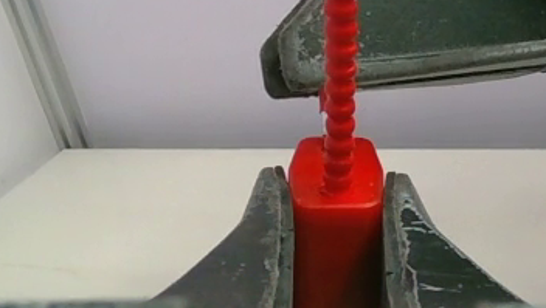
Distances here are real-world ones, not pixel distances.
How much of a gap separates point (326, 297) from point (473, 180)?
1.770ft

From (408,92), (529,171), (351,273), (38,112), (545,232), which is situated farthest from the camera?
(38,112)

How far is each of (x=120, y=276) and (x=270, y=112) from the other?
10.82 inches

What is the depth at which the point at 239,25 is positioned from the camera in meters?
0.756

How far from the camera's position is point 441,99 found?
0.719 metres

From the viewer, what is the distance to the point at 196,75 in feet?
2.660

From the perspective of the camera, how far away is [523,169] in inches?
24.70

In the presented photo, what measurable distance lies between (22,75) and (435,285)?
2.781 ft

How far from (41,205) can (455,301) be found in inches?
29.40

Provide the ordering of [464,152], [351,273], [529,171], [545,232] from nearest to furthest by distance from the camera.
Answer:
[351,273], [545,232], [529,171], [464,152]

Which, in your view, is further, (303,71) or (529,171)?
(529,171)

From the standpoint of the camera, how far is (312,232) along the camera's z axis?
0.389ft

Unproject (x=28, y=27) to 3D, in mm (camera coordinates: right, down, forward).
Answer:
(-290, -154, 833)

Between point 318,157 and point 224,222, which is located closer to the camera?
point 318,157

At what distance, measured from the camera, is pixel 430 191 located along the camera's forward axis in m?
0.626

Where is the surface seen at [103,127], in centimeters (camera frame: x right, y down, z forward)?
(-21.8, -3.6, 90.2)

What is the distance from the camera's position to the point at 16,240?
715mm

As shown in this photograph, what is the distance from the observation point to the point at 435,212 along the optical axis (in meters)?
0.595

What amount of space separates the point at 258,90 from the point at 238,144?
0.084 m

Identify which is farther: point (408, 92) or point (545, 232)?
point (408, 92)

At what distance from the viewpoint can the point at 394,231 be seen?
106 mm

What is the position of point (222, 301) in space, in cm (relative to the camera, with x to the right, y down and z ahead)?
(-0.6, 1.7, 8.1)
